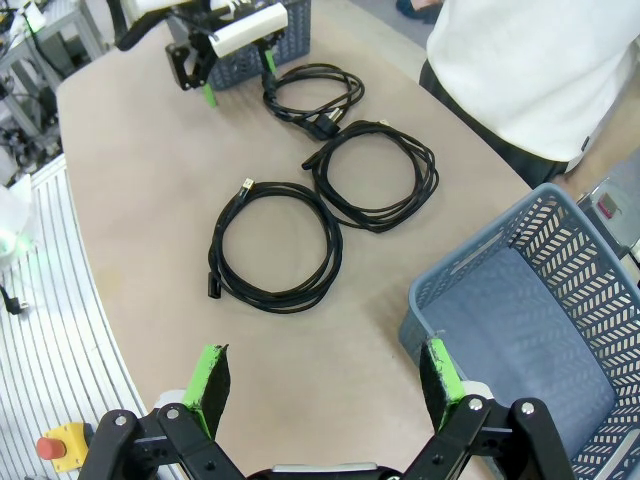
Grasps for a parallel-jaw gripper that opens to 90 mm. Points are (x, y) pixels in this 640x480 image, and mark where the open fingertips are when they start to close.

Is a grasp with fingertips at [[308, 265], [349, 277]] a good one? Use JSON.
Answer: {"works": true}

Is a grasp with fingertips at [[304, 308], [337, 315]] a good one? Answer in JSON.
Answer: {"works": false, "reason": "slips"}

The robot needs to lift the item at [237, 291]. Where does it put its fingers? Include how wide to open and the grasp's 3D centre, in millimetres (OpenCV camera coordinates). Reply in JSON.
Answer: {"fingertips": [[314, 232], [347, 222]], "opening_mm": 43, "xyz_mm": [13, -25, 451]}

